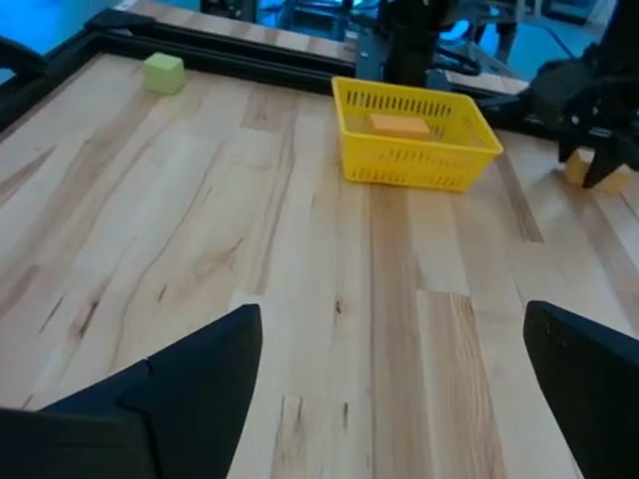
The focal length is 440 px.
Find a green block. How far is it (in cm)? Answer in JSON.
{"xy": [164, 66], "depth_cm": 44.9}
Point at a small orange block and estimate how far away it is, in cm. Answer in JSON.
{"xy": [392, 126], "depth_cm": 44.6}
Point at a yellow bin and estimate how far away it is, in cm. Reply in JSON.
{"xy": [443, 162], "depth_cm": 40.5}
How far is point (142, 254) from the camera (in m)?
0.306
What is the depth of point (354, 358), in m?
0.280
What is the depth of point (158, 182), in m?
0.363
